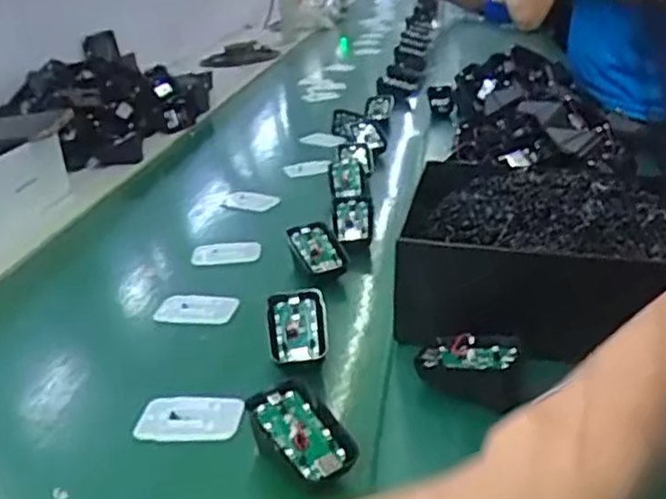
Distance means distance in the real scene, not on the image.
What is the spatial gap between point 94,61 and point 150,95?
5.17 inches

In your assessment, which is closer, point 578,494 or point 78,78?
point 578,494

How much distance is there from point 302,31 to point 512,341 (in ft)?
5.91

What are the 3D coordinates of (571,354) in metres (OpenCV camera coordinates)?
(0.172, 0.076, 0.512)

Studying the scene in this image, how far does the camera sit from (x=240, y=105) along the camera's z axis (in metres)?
1.41

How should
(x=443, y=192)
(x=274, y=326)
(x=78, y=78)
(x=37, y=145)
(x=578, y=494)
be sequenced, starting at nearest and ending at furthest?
1. (x=578, y=494)
2. (x=274, y=326)
3. (x=443, y=192)
4. (x=37, y=145)
5. (x=78, y=78)

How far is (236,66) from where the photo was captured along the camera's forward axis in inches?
63.65

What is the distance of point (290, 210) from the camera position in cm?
86.0

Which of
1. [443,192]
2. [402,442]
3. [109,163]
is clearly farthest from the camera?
[109,163]

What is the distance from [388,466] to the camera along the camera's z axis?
45.5 centimetres

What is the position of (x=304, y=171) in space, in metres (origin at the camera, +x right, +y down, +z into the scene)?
(-0.039, -0.106, 0.957)

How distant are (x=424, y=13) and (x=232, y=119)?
1.00m

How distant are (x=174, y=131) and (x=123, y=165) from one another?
0.617 feet

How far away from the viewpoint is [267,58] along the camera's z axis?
173.0 cm

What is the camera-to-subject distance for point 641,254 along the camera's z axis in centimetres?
49.8

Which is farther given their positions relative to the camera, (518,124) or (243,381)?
(518,124)

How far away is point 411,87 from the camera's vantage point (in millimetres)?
1386

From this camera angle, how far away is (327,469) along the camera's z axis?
0.40 meters

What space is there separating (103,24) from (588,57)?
0.96m

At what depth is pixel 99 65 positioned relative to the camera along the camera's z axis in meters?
1.20

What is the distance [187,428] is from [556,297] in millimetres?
268

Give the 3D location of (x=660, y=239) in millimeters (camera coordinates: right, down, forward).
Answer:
(236, -7, 514)

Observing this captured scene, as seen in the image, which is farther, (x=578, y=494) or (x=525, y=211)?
(x=525, y=211)
